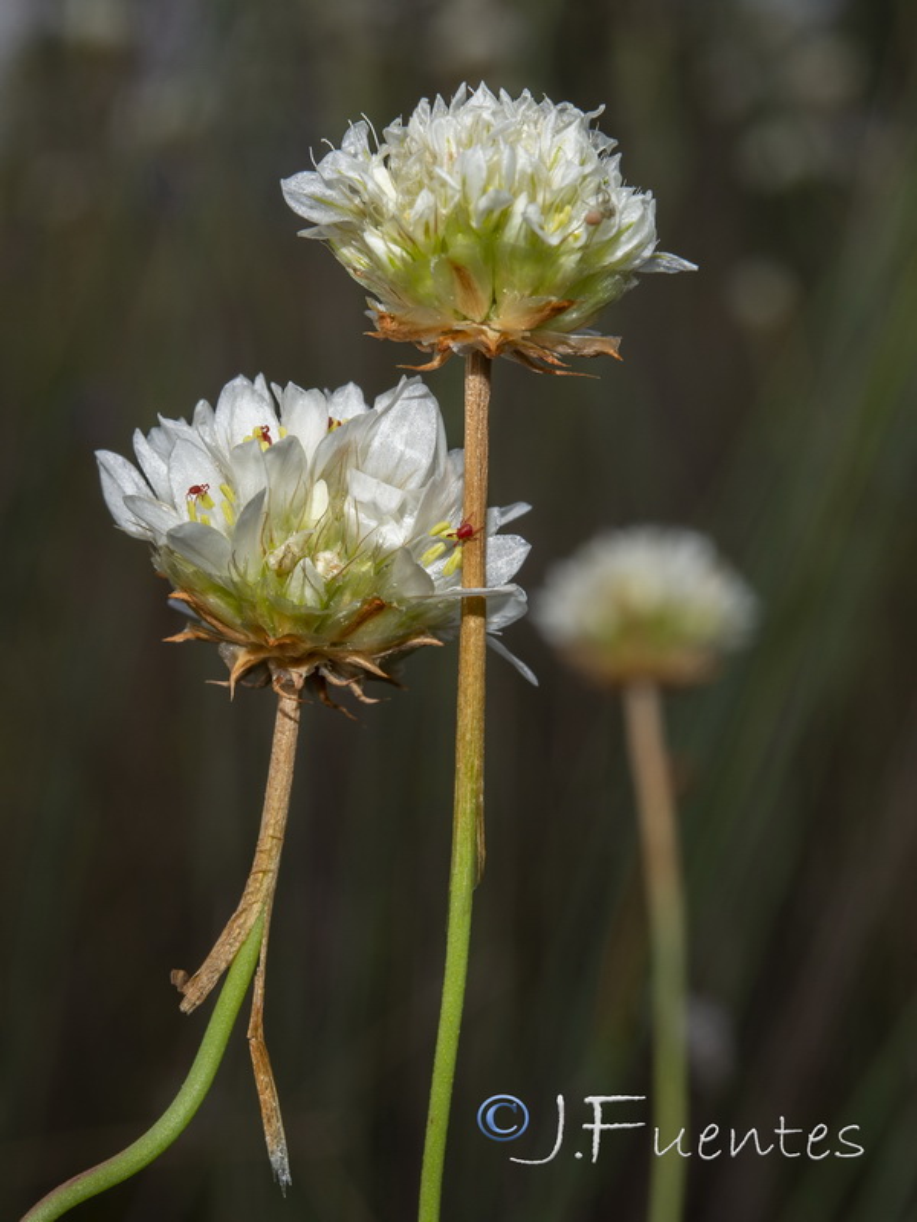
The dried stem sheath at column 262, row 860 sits 0.087 metres from the camera.
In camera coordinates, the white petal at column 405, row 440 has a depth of 0.097 metres.
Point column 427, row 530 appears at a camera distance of 0.098 metres.
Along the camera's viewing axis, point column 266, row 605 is 0.094 metres out.
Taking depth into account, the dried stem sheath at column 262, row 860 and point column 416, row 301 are 0.027 metres apart.
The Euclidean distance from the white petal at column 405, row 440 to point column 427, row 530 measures 0.005 metres.
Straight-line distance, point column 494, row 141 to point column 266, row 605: 0.025 metres.
